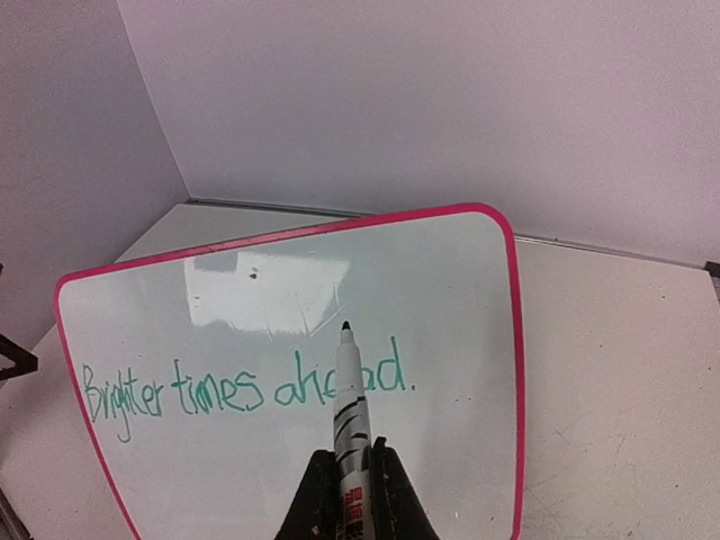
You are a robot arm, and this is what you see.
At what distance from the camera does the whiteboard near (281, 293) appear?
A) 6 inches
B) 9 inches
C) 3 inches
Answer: B) 9 inches
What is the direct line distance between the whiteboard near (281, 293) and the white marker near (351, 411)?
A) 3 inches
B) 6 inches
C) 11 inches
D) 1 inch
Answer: B) 6 inches
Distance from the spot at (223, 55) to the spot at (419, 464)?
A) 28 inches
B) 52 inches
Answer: A) 28 inches
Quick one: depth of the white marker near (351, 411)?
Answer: 4 inches
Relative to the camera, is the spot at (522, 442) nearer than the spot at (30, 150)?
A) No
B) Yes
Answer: B) Yes
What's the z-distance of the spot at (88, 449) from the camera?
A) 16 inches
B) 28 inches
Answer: A) 16 inches
